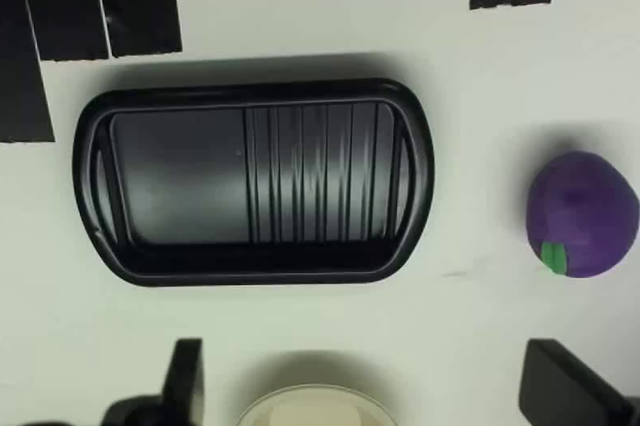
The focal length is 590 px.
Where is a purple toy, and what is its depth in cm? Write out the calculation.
Position in the image: (583, 200)
Edges: (538, 174), (621, 258)
Apparent size = √((621 - 538)² + (258 - 174)²) = 118 px
Real size ≈ 7.9 cm
Depth = focal length · real size / apparent size = 590 · 7.9 / 118 = 39.5 cm
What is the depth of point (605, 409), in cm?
12.5
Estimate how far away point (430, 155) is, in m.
0.411
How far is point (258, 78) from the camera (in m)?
0.419
